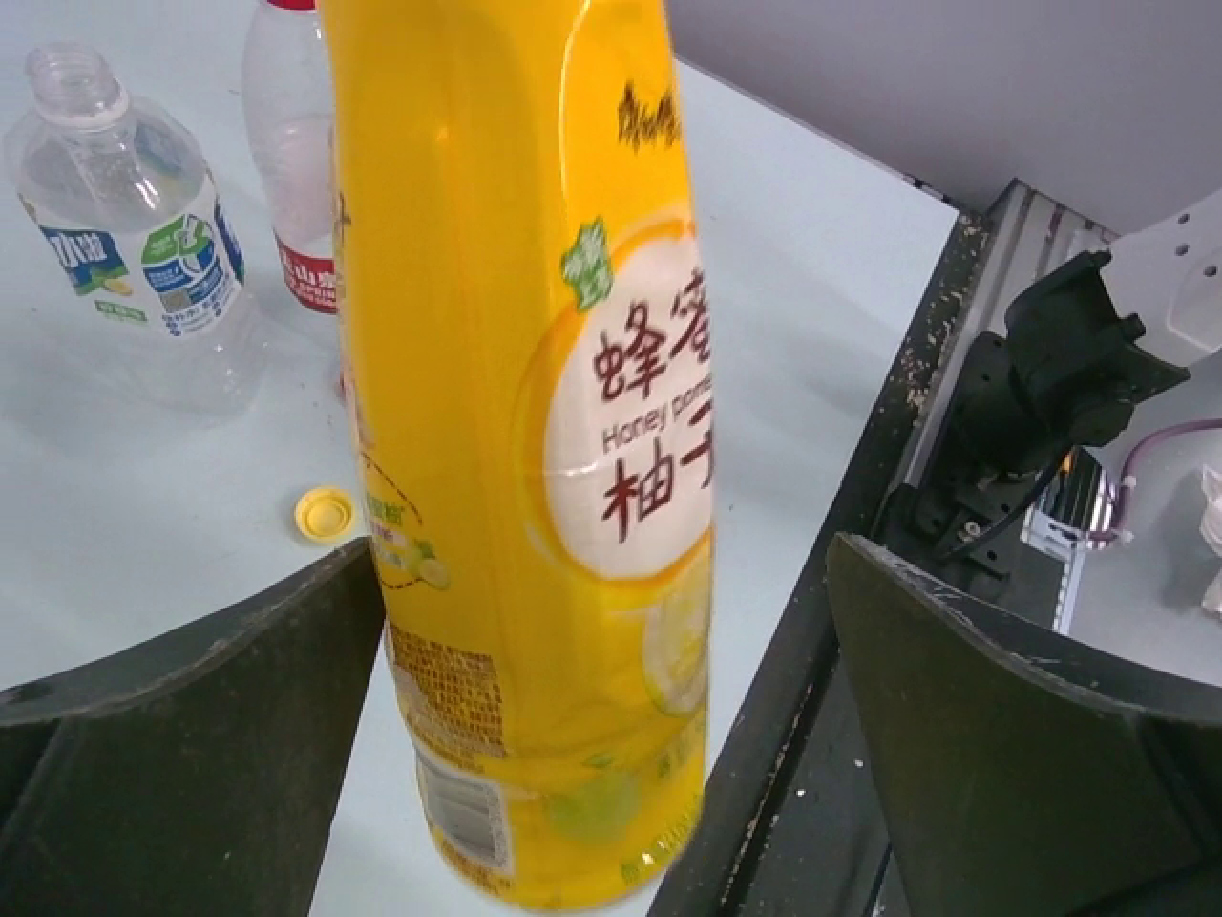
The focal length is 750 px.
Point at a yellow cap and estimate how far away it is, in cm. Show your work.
Position in the image: (325, 514)
Opposite edges: (324, 488), (324, 543)
Size in the image = 543 - 488 = 55 px
Physical size: about 3.1 cm
Distance from the camera = focal length * physical size / size in the image = 750 * 3.1 / 55 = 42.3 cm
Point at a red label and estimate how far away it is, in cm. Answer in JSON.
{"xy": [308, 276], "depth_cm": 39.9}
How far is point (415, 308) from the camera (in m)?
0.106
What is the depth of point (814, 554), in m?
0.462
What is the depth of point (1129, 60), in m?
0.586
